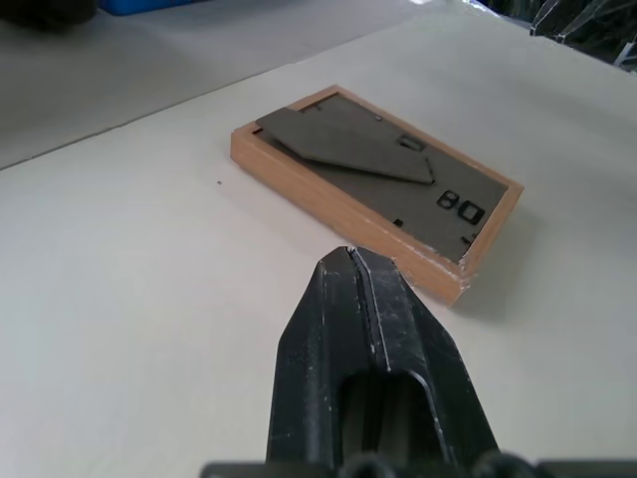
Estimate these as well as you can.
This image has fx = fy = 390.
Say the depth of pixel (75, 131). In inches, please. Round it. 10 in
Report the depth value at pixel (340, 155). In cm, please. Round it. 24 cm
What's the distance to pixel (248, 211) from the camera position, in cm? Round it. 24 cm
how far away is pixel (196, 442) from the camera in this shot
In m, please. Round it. 0.15 m
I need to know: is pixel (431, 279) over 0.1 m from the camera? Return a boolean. True
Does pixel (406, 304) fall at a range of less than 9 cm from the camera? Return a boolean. True
